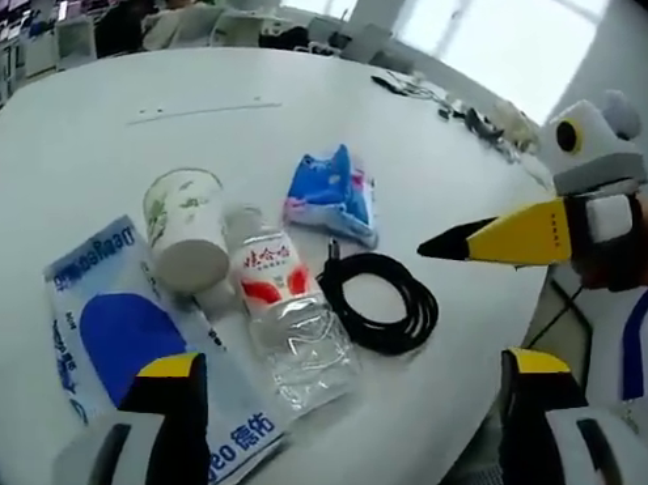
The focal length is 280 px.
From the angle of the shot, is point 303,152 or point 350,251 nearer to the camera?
point 350,251

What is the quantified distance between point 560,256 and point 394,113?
28.37 inches

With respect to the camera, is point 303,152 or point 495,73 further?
point 495,73

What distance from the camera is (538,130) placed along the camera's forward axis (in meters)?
1.571

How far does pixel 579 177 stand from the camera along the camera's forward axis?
0.439 ft

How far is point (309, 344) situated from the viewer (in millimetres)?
178

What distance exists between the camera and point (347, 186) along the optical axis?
0.314m

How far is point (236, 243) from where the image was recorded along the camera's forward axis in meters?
0.198

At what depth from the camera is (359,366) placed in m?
0.204

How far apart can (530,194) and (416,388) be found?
795 millimetres

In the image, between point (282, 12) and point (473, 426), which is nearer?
point (473, 426)

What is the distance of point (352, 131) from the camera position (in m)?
0.510

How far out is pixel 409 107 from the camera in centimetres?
80.9

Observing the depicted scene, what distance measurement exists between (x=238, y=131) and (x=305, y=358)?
350 millimetres

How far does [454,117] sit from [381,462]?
1.209 metres

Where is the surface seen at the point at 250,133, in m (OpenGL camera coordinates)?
(-0.115, 0.166, -0.395)

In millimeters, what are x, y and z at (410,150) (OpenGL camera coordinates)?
(177, 190, -533)
